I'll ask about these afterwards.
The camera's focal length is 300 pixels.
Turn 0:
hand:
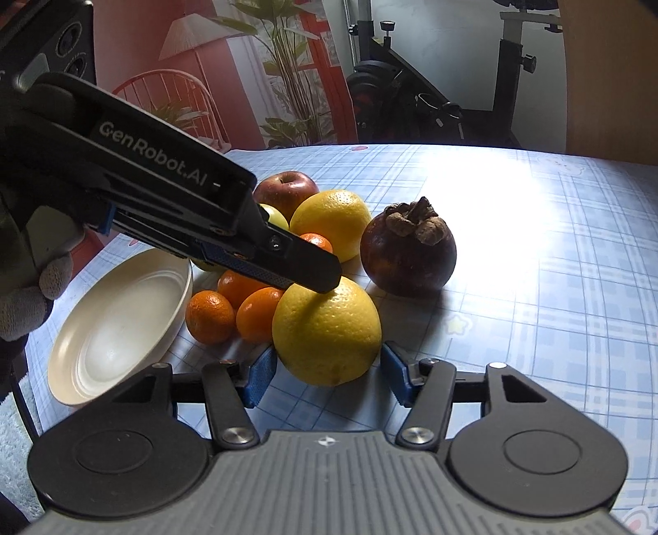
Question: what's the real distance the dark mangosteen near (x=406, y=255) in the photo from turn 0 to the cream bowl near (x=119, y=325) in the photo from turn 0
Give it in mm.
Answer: 278 mm.

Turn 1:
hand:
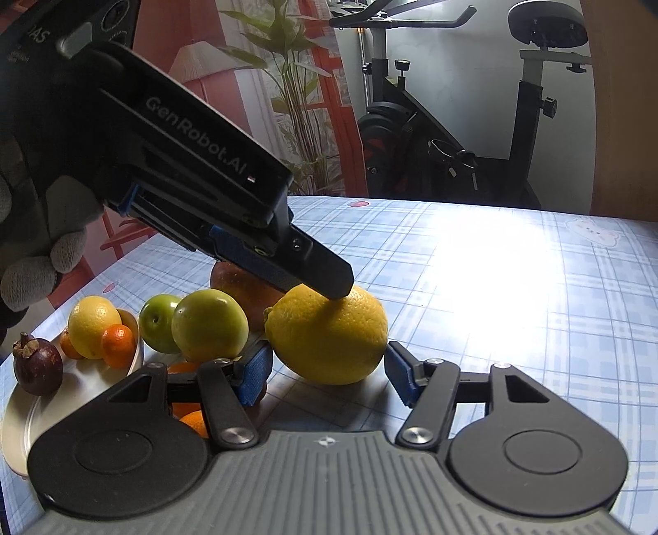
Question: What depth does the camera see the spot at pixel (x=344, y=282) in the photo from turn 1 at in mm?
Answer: 129 mm.

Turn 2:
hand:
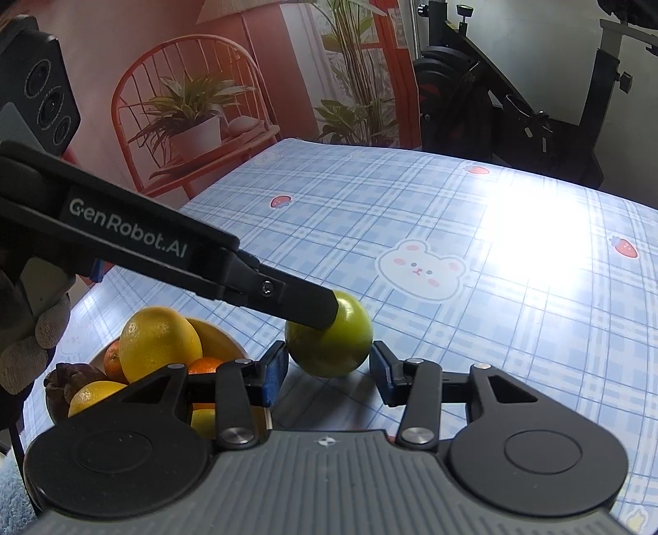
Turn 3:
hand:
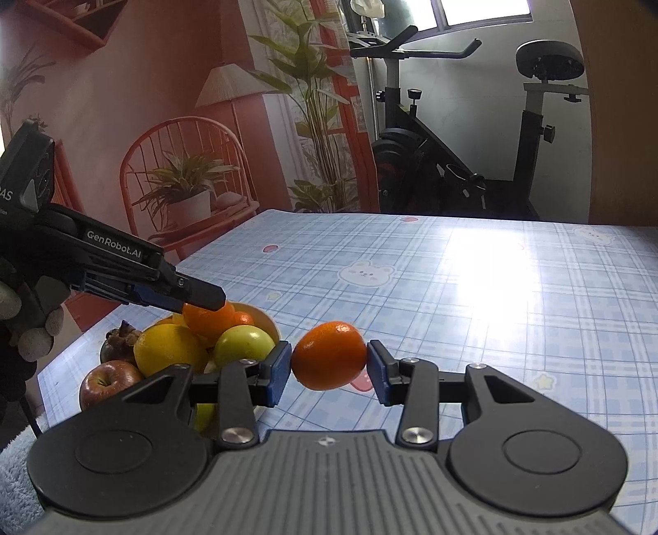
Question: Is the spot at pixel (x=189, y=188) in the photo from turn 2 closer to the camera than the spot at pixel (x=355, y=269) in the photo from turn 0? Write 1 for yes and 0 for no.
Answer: 0

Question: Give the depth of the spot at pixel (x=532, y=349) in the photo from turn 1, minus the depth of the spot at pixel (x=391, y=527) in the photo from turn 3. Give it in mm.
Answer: 117 mm.

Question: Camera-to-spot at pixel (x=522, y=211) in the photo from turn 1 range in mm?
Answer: 290 mm.

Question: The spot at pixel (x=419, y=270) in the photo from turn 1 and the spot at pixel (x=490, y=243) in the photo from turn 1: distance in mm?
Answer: 79 mm.

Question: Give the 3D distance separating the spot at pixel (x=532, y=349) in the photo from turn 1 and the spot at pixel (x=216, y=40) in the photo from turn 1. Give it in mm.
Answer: 1034 mm.

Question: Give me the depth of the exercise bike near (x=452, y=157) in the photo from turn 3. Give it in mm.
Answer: 975 mm.

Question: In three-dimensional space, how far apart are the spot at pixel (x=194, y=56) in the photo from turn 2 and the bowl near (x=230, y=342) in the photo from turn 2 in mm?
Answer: 761 mm.

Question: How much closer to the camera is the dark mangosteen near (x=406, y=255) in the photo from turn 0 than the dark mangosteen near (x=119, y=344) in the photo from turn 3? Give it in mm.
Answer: 56 mm.

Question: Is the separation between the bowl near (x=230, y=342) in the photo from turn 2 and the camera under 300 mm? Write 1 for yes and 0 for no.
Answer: 1

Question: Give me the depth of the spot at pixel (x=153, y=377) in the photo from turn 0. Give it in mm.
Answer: 76 mm.

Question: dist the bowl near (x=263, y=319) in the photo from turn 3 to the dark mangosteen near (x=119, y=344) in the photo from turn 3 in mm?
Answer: 138 mm.

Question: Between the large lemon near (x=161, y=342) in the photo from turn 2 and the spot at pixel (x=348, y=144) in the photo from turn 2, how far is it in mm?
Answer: 886 mm.

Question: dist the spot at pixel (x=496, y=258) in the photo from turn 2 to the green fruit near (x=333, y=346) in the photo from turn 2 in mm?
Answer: 148 mm.

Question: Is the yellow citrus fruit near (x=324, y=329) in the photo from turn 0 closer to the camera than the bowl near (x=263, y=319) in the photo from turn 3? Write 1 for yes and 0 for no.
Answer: 1

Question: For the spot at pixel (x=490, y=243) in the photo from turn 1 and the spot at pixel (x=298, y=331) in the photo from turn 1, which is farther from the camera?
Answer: The spot at pixel (x=490, y=243) in the photo from turn 1.

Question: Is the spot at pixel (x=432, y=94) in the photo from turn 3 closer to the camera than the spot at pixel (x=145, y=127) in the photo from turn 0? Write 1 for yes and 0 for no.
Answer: 0

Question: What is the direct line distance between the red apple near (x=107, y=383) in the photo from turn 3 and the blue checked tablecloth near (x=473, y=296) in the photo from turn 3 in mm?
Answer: 327 mm.

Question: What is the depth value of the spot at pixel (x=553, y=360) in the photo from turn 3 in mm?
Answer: 178 mm.

